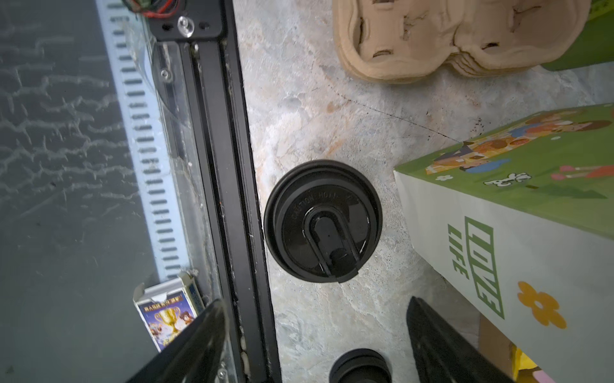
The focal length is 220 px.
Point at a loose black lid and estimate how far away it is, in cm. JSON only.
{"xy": [360, 366], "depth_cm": 29.4}
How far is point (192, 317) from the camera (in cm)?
25.3
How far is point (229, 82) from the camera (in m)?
0.242
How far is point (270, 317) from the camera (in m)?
0.291
